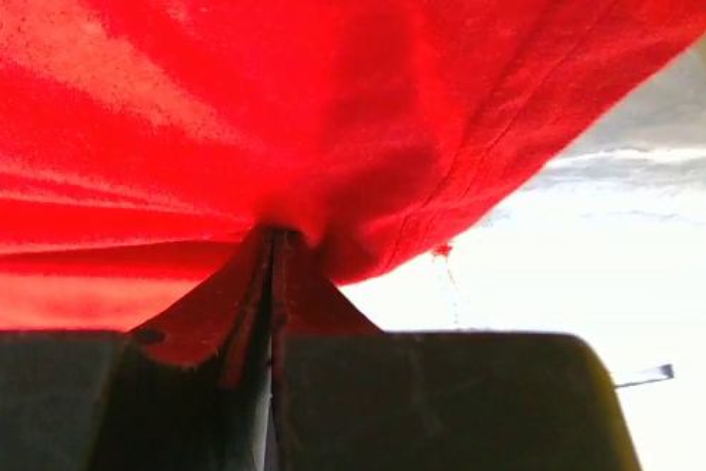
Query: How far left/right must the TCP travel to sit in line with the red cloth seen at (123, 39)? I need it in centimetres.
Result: Looks like 2.1 centimeters to the left.
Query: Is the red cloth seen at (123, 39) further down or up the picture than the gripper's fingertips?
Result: The red cloth seen at (123, 39) is further up in the picture.
